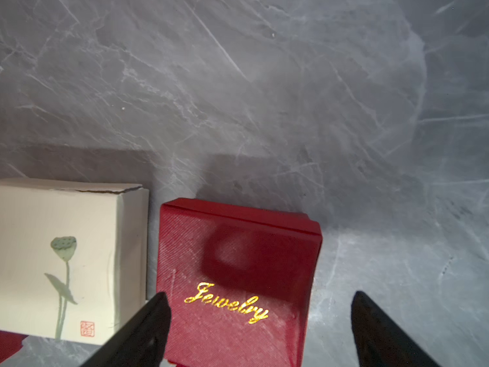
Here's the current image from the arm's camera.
1. Do I correct left or right to get aligned with the cream box at (49, 253)?
Should be left.
2. Which way is the red jewelry box at (238, 286), left or right of the gripper jaws?
Left, as far as I can tell.
3. How much reach is still needed along the approach axis to get level with the cream box at (49, 253)?
I'd say 3.3 centimetres.
